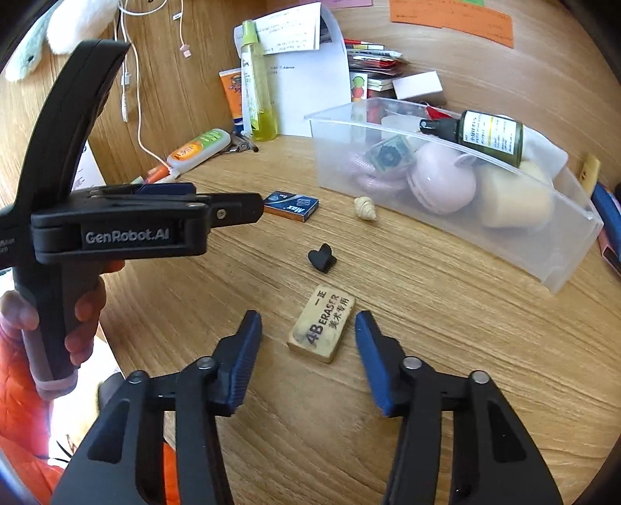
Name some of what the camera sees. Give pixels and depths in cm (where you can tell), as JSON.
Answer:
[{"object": "green bottle", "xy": [490, 137], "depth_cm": 11.8}, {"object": "beige eraser", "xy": [322, 328], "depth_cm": 11.9}, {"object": "clear plastic bin", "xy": [504, 229]}, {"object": "seashell", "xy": [365, 208], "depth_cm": 18.3}]

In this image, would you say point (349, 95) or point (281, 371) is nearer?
point (281, 371)

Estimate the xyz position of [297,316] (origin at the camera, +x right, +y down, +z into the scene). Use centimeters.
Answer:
(-0.5, 3.4, 13.7)

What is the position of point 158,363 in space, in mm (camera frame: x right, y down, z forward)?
(-90, 64, 116)

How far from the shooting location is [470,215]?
14.8 cm

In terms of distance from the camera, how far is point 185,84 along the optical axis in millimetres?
282

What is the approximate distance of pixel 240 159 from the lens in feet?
1.040

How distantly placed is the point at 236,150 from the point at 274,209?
7.72 inches

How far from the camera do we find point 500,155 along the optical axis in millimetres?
118

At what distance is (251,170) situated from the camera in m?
0.282

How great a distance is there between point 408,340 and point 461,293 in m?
0.053

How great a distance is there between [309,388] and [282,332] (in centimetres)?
3.6

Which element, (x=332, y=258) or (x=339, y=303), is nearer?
(x=339, y=303)

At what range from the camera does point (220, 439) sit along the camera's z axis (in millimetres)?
87

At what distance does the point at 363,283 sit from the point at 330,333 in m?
0.045

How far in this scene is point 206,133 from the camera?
33.6 centimetres

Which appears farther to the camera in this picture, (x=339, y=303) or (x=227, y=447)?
(x=339, y=303)

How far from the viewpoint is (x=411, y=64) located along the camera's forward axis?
0.274 meters
